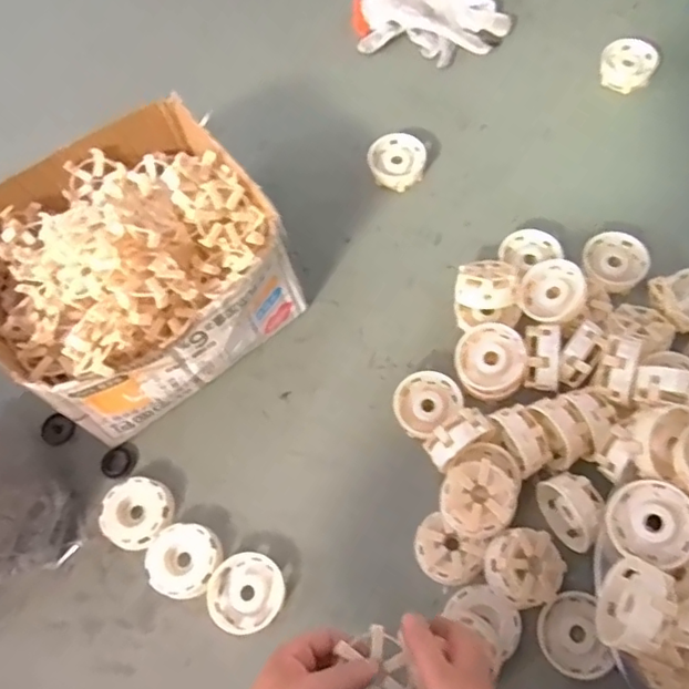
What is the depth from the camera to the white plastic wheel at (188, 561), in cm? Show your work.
Opposite edges: (144, 560), (222, 560)
Actual size across the line of sight ≈ 7.5 cm
Apparent size = 222 − 144 = 78 px
Focal length ≈ 620 px
Distance = focal length × actual size ÷ apparent size = 620 × 7.5 ÷ 78 = 59.6 cm
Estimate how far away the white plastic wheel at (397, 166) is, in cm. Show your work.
Opposite edges: (366, 159), (428, 159)
Actual size across the line of sight ≈ 7.7 cm
Apparent size = 428 − 366 = 62 px
Distance = focal length × actual size ÷ apparent size = 620 × 7.7 ÷ 62 = 77.0 cm
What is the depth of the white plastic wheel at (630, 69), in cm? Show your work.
Opposite edges: (599, 63), (660, 63)
Actual size across the line of sight ≈ 8.0 cm
Apparent size = 660 − 599 = 61 px
Distance = focal length × actual size ÷ apparent size = 620 × 8.0 ÷ 61 = 81.3 cm
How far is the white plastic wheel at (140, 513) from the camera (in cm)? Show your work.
Opposite edges: (98, 515), (174, 515)
Actual size across the line of sight ≈ 7.4 cm
Apparent size = 174 − 98 = 76 px
Distance = focal length × actual size ÷ apparent size = 620 × 7.4 ÷ 76 = 60.4 cm
